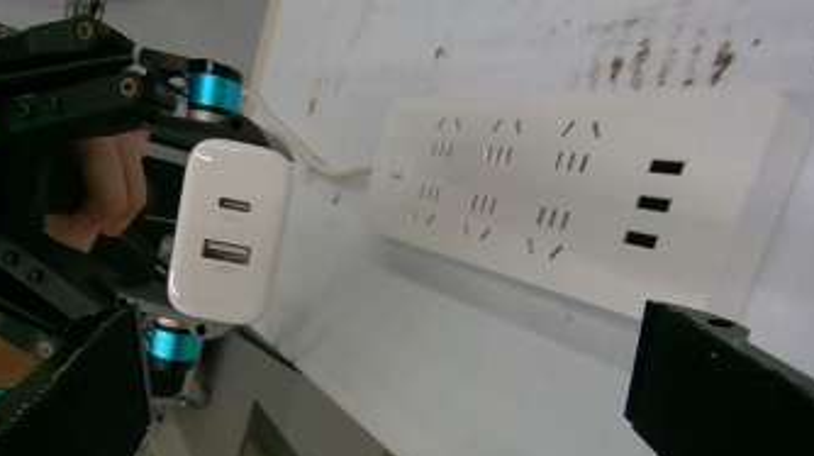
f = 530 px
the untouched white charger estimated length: 4.6cm
